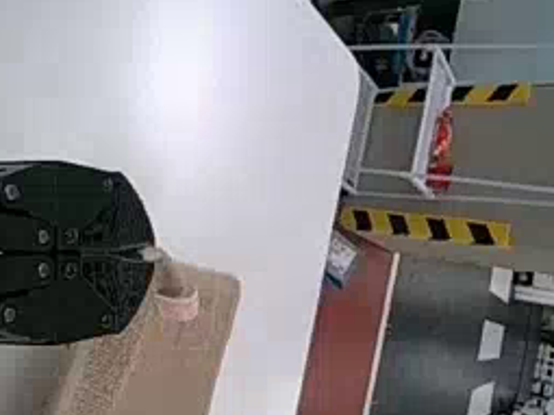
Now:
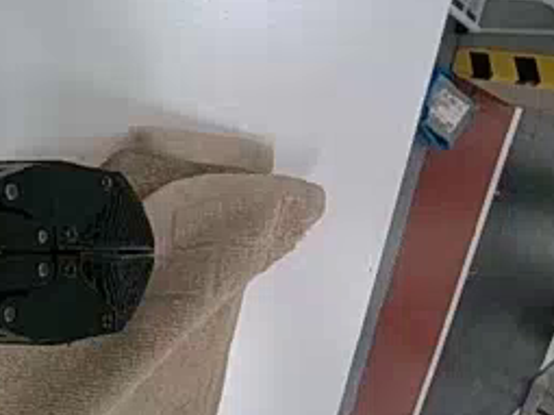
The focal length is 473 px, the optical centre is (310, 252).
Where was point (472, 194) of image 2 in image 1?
[367, 328]
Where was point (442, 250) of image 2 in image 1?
[345, 383]
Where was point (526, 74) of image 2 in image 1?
[398, 228]
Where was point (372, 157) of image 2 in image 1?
[297, 292]
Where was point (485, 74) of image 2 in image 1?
[367, 227]
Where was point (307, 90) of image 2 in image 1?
[259, 252]
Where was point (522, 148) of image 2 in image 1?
[404, 288]
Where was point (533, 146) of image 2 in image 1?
[412, 285]
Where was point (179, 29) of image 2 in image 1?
[195, 223]
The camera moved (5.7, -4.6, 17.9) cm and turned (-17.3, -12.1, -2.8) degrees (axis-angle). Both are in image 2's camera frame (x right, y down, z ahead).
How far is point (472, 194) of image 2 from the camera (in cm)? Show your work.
Same point in image 1: (367, 328)
Lens distortion: small
Without the rotation = (367, 328) rotated by (17.3, 12.1, 2.8) degrees = (472, 189)
Disparity in y = 189 - 194 = -5 px, too small to triangulate
Depth by eye: about 257.4 cm
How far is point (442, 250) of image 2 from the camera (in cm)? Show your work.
Same point in image 1: (345, 383)
Lens distortion: small
Without the rotation = (345, 383) rotated by (17.3, 12.1, 2.8) degrees = (443, 243)
Disparity in y = 243 - 250 = -7 px, too small to triangulate
Depth by eye: about 254.3 cm
